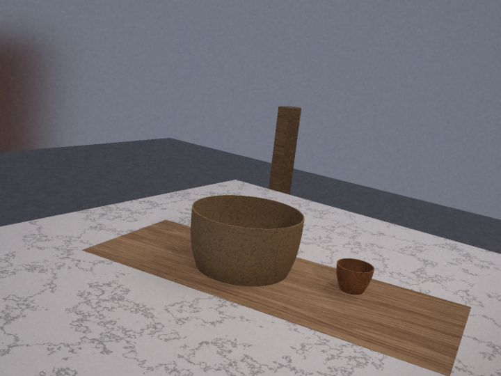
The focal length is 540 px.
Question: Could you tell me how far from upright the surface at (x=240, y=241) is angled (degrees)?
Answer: 1 degree

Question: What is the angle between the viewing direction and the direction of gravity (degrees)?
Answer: 76 degrees

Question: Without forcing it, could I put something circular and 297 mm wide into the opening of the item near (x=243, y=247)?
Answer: No

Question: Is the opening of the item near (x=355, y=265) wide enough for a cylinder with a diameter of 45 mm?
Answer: Yes

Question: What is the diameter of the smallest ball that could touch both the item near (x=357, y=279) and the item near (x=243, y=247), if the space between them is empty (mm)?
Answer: 75 mm

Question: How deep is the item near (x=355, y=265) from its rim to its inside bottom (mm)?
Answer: 45 mm

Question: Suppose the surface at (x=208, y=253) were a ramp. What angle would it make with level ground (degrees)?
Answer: 82 degrees

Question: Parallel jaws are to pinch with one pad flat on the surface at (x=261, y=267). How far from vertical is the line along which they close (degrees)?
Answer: 80 degrees

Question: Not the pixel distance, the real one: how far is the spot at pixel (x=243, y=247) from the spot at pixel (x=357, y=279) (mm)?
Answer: 215 mm

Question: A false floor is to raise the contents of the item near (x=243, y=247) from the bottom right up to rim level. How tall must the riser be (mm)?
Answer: 108 mm

